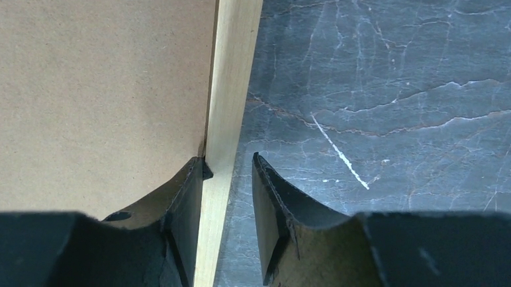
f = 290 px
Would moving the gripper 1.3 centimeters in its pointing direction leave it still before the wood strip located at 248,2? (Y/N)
Y
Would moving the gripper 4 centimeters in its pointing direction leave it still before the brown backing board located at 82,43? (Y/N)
N
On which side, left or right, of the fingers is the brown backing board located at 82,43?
left
